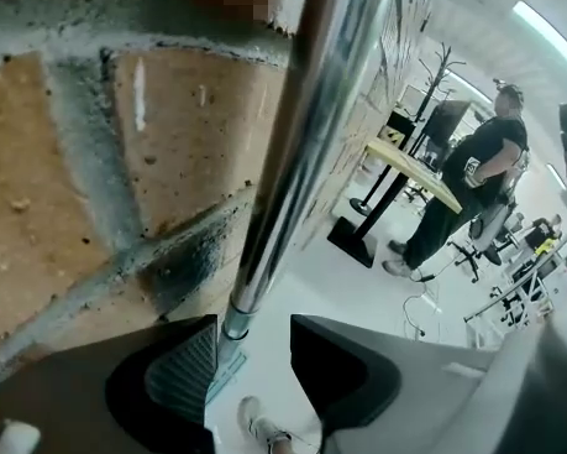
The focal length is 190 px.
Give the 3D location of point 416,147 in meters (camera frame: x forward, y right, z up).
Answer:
(2.579, 2.131, 1.220)

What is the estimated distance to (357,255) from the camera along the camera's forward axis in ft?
4.58

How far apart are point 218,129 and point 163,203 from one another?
27 mm

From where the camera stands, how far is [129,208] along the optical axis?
1.42 inches

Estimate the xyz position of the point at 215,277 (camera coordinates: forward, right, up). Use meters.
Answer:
(0.125, -0.048, -0.037)

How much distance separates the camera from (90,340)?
41 mm

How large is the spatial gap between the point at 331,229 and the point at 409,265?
76.4cm

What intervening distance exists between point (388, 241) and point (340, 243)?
666 millimetres

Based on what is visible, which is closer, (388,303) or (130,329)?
(130,329)

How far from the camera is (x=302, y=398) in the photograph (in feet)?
2.15

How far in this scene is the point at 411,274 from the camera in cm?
153.8

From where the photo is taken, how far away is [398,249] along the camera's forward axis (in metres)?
1.66

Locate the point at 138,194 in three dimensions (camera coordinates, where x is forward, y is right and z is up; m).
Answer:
(0.037, -0.035, 0.008)

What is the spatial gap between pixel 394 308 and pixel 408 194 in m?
2.44

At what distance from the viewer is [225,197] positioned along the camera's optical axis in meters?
0.07

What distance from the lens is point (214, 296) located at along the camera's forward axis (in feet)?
0.48

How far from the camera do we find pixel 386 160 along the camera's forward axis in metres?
0.90

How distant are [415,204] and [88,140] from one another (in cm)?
360.0

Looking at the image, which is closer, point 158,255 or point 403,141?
point 158,255

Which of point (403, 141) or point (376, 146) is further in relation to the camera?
point (403, 141)

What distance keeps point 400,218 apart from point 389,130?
3.516ft

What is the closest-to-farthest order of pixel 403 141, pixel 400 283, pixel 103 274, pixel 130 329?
pixel 103 274
pixel 130 329
pixel 400 283
pixel 403 141

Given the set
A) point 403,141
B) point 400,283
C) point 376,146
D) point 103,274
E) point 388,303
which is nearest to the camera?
point 103,274
